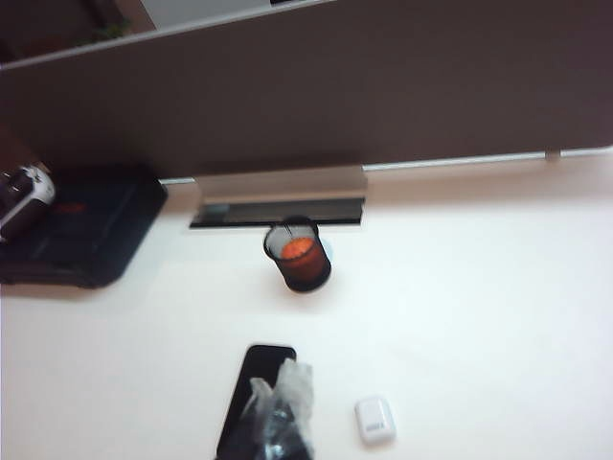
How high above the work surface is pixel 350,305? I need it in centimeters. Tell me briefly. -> Its height is 0.0 centimetres.
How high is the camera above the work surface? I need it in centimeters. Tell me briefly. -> The camera is at 58.2 centimetres.
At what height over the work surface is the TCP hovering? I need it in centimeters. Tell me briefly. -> The drop is 49.3 centimetres.
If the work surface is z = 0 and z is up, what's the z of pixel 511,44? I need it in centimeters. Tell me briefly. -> It's 23.7 centimetres up.
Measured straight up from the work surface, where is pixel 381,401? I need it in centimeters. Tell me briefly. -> Its height is 2.0 centimetres.
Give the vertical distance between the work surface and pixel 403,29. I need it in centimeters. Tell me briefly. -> It's 28.5 centimetres up.
